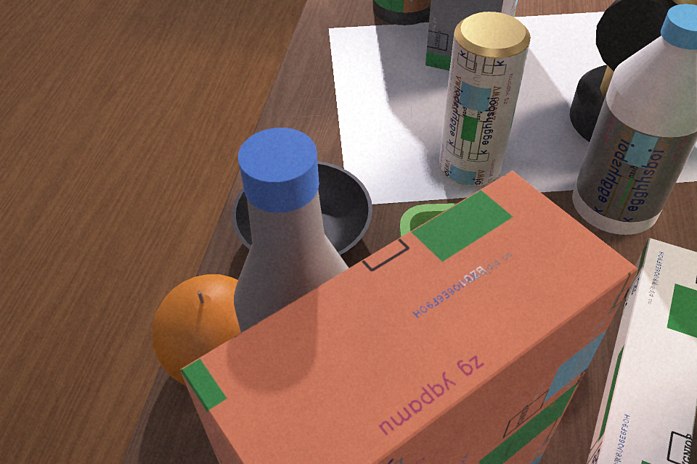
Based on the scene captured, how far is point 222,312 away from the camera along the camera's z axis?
410mm

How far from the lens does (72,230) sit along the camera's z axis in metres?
1.60

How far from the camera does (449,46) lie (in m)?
0.64

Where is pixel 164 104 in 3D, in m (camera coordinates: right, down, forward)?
(-0.509, -0.352, 1.889)

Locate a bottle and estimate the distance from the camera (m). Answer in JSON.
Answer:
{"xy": [642, 131], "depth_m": 0.455}

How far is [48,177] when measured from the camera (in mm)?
1714

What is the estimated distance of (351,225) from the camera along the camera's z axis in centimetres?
52.7

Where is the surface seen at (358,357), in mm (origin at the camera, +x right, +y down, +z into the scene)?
(3, 44, 238)

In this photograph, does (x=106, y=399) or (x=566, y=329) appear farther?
(x=106, y=399)

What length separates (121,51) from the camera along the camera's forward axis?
2.05 meters

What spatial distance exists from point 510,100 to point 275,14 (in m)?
1.81

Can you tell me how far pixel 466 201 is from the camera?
28.4 centimetres

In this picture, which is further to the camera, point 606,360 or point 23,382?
point 23,382

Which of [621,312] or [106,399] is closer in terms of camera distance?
[621,312]

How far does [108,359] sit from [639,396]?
1186 mm

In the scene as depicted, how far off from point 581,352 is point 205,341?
21.5 centimetres

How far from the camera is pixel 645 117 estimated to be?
0.45m

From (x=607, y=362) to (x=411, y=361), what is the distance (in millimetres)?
273
